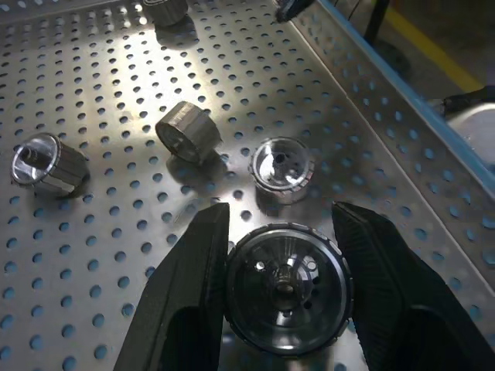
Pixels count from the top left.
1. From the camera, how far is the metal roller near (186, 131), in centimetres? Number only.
17.6
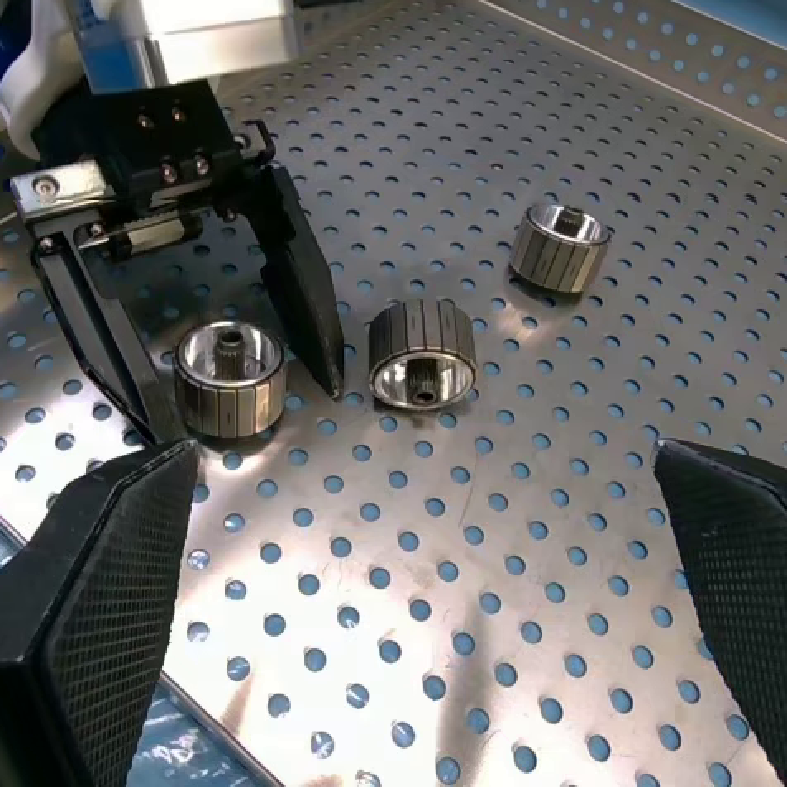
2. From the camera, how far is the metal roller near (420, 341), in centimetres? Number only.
20.2
